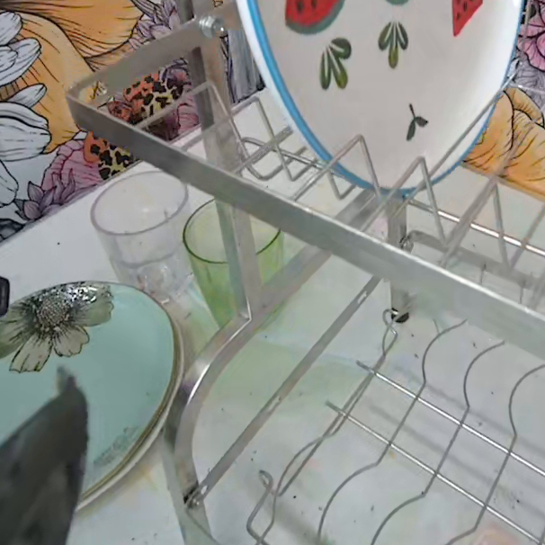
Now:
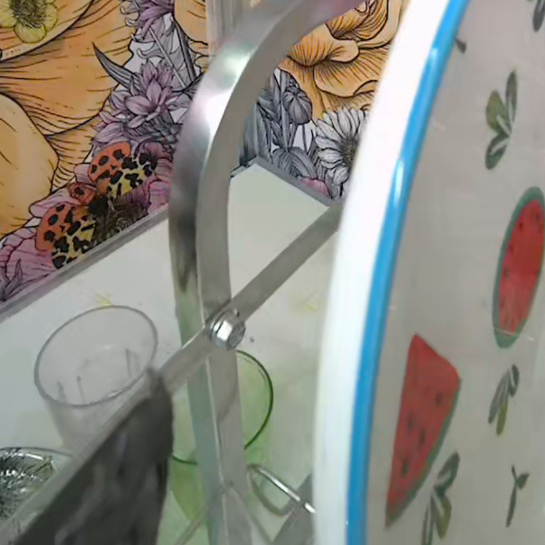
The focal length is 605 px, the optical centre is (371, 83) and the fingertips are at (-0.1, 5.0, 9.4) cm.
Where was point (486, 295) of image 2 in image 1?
out of view
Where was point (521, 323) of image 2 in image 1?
out of view
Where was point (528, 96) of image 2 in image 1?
out of view
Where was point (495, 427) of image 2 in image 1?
[387, 58]
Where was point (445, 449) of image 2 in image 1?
[336, 28]
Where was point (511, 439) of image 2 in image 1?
[405, 80]
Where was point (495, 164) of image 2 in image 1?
out of view
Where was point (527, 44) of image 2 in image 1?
out of view
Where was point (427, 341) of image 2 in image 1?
out of view
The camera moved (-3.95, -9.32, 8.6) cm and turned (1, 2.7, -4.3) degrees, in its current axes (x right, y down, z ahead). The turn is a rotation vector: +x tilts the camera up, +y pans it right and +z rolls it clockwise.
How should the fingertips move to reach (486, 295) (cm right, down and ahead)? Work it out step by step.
In image 1: out of view, so can't triangulate
Depth ≈ 14.5 cm
Right of the camera ≈ 2.8 cm
Down from the camera ≈ 4.7 cm
From the fingertips = (right, down, depth) − fingertips = (2.8, 4.7, 14.5) − (-0.1, 5.0, 9.4) = (2.9, -0.3, 5.1) cm
Between the fingers? no
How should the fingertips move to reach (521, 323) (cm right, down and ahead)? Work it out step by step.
In image 1: out of view, so can't triangulate
Depth ≈ 17.2 cm
Right of the camera ≈ 4.3 cm
Down from the camera ≈ 6.4 cm
From the fingertips = (right, down, depth) − fingertips = (4.3, 6.4, 17.2) − (-0.1, 5.0, 9.4) = (4.4, 1.4, 7.8) cm
Between the fingers? no
